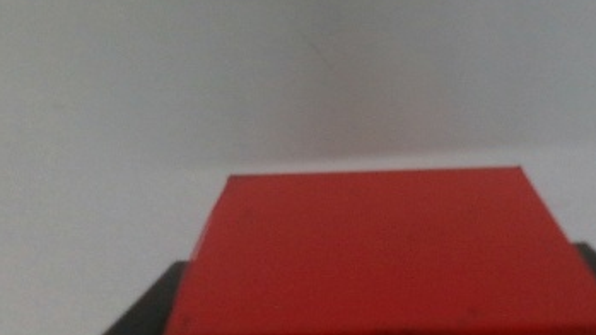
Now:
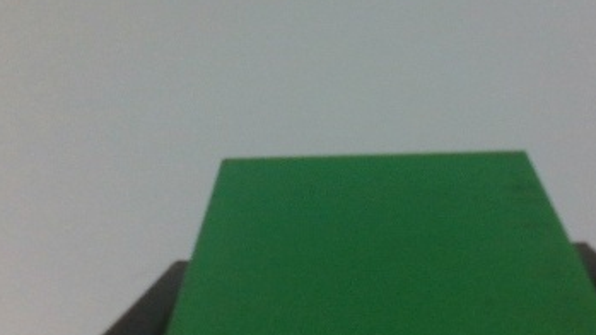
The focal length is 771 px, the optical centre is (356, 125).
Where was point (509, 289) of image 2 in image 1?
on the gripper
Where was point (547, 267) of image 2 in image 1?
on the gripper
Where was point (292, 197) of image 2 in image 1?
moved
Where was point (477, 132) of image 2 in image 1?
out of view
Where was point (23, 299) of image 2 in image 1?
out of view
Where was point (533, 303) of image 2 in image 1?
on the gripper
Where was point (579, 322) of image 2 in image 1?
on the gripper
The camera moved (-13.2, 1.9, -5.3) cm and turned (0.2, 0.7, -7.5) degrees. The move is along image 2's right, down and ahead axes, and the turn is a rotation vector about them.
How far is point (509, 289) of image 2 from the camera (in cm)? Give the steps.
Match in image 1: it moves with the camera, so can't triangulate
Estimated depth ≈ 9.4 cm
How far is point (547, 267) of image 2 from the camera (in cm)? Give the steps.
Match in image 1: it moves with the camera, so can't triangulate
Estimated depth ≈ 10.1 cm
